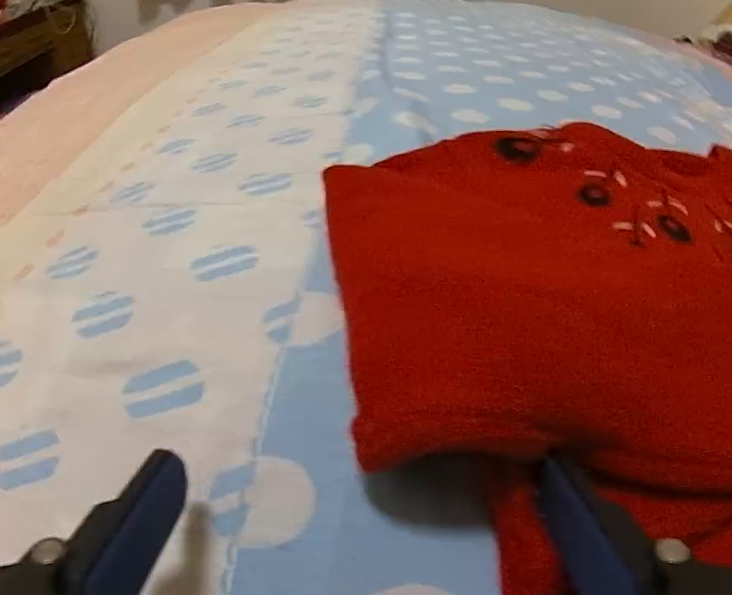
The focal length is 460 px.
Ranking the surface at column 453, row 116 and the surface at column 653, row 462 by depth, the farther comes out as the surface at column 453, row 116.
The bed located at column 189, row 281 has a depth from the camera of 0.19 meters.
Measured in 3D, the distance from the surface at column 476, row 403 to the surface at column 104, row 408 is 0.12 meters.
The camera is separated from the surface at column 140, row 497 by 0.08 meters.
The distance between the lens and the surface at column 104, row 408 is 0.14 meters.
